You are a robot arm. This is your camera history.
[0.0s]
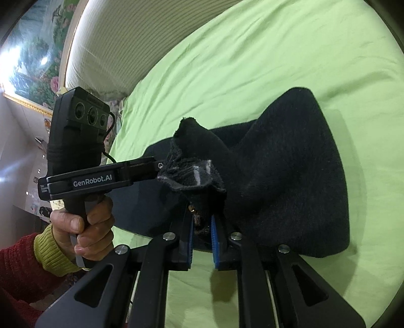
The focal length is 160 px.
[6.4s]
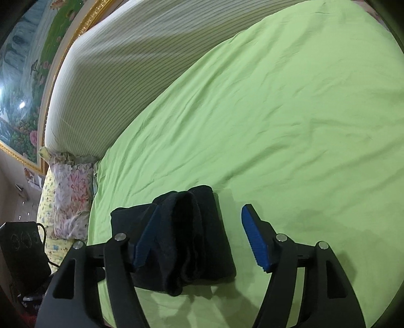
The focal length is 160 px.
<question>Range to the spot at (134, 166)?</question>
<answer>About 0.392 metres from the camera.</answer>
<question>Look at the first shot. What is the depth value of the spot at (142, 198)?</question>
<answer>0.256 metres.</answer>
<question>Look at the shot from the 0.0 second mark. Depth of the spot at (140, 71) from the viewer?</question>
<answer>Its depth is about 0.426 metres.</answer>
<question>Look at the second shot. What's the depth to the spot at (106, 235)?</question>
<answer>Around 0.389 metres.</answer>
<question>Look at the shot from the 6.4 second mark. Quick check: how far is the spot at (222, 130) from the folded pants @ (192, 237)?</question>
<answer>0.166 metres or so.</answer>
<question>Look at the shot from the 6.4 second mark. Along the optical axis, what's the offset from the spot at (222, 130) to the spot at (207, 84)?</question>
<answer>The spot at (207, 84) sits 0.053 metres further back.</answer>
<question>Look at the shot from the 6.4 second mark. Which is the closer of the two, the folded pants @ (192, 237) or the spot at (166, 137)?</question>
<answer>Should be the folded pants @ (192, 237).</answer>
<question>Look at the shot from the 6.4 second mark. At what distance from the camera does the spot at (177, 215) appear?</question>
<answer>It's roughly 0.146 metres from the lens.</answer>
